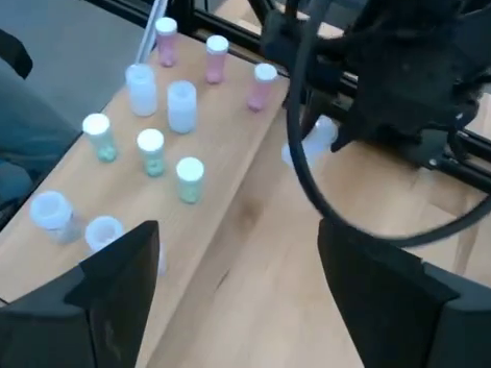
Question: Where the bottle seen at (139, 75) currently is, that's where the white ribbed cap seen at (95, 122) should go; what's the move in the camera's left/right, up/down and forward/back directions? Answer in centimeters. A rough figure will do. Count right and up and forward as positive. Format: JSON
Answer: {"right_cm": 4, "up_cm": 6, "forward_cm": 4}

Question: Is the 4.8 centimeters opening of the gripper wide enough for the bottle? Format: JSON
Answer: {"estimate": true}

